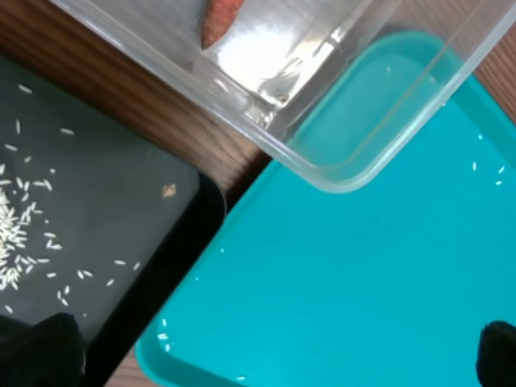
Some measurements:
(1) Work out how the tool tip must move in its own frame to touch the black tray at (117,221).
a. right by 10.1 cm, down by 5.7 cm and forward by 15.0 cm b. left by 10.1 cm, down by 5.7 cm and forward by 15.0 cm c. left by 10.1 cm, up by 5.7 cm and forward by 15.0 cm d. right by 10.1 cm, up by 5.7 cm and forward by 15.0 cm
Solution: b.
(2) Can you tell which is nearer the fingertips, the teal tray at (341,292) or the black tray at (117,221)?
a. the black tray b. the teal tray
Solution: a.
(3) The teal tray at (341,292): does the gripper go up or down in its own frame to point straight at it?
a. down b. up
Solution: a.
